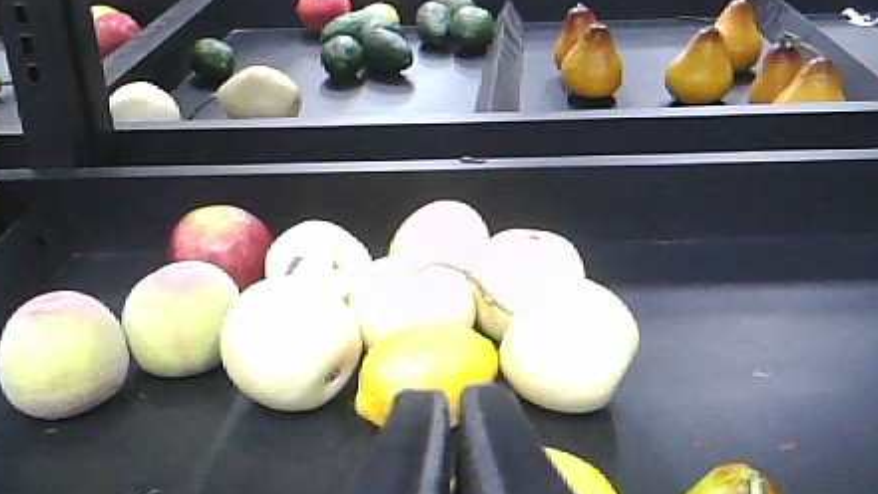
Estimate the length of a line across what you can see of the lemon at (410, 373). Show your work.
Physical size ≈ 8.2 cm
Edge pixels: (358, 375), (495, 372)
Size in pixels = √((495 - 358)² + (375 - 372)²) = 137 px
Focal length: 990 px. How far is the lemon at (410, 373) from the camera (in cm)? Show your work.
Distance = focal length · physical size / size in pixels = 990 · 8.2 / 137 = 59.3 cm
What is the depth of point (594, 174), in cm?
81.3
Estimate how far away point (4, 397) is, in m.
0.649
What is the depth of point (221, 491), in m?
0.557
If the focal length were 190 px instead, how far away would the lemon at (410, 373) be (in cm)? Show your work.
Distance = focal length · physical size / size in pixels = 190 · 8.2 / 137 = 11.4 cm
